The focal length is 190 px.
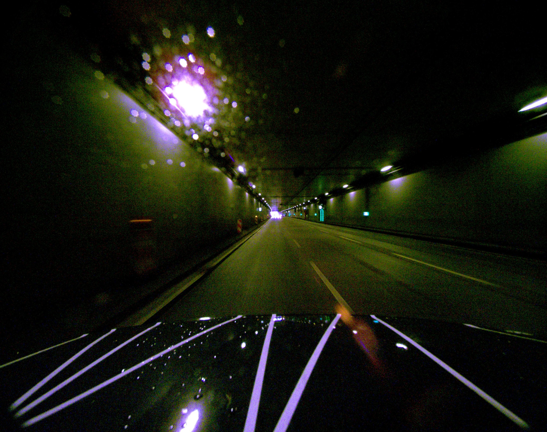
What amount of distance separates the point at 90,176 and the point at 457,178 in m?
14.0

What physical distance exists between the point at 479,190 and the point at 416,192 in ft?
12.9

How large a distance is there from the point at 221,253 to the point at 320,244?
222 inches

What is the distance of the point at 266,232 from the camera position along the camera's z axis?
18.4 metres

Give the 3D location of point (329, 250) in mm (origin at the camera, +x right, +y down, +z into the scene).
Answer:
(2625, 1551, 9198)

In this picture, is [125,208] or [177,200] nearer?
[125,208]

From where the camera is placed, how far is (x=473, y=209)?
8.85 meters

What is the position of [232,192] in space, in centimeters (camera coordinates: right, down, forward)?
(-324, -197, 1494)

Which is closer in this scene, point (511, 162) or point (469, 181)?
point (511, 162)

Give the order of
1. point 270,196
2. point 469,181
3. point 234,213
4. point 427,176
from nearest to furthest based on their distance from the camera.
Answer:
1. point 469,181
2. point 427,176
3. point 234,213
4. point 270,196

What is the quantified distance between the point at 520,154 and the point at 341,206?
19810 millimetres

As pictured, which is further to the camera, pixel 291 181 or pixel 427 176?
pixel 291 181

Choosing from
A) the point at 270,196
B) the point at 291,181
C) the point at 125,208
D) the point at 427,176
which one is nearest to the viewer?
the point at 125,208

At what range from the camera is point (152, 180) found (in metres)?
5.25

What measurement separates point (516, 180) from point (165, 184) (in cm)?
1258

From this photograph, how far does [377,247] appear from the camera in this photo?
9.68 m

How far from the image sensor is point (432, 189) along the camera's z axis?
1116 cm

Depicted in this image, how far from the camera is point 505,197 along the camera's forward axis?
25.0ft

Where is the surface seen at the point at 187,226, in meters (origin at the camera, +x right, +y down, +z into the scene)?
(-3.31, 0.32, 7.32)

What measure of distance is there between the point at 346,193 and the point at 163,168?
23.2 meters

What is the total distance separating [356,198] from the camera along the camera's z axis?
71.8 ft

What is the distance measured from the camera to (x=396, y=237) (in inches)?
494

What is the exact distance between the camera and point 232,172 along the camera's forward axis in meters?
13.4
